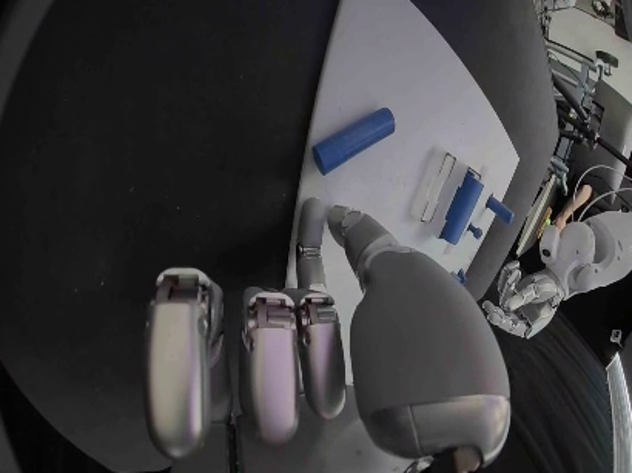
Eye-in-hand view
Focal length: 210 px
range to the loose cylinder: 0.11 meters
